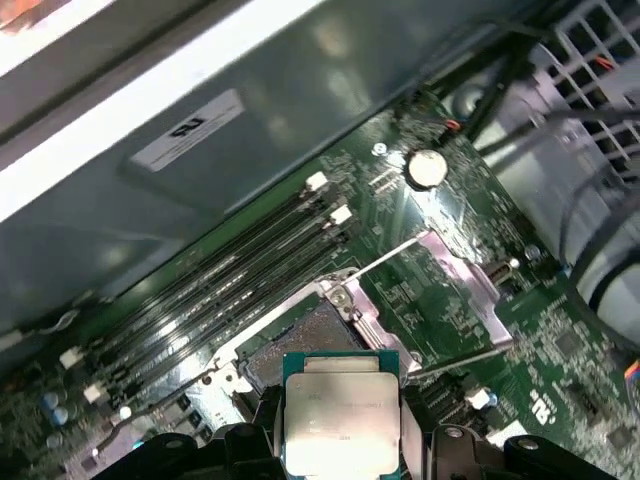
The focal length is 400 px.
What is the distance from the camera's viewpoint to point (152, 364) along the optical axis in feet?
0.677

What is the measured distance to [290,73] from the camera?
4.36 inches

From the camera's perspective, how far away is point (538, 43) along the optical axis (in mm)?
217

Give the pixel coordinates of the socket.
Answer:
[305, 345]

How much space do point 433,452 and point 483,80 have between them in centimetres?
21.4

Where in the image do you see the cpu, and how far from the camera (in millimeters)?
[339,409], 148 millimeters

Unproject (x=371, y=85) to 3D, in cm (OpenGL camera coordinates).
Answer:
(2.3, 7.0, -17.4)

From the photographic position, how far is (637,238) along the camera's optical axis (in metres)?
0.231

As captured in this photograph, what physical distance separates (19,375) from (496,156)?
28.9 centimetres

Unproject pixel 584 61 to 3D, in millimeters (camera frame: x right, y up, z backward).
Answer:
(136, 93, -201)

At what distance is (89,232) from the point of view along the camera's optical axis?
12.1cm

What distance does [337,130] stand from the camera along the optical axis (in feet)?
0.671

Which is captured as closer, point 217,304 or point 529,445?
point 529,445

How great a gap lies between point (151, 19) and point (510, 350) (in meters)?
0.221

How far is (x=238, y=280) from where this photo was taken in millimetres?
208

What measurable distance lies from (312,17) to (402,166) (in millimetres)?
132

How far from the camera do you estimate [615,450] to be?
214 millimetres

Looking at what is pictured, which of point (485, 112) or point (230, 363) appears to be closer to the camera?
point (230, 363)

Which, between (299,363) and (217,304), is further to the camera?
(217,304)
